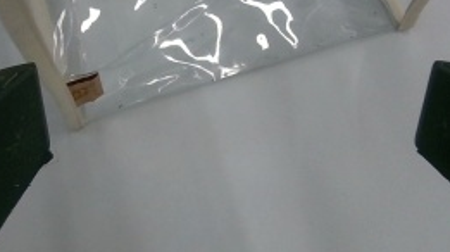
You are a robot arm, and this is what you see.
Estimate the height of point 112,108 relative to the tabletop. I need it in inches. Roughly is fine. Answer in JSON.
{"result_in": 0}

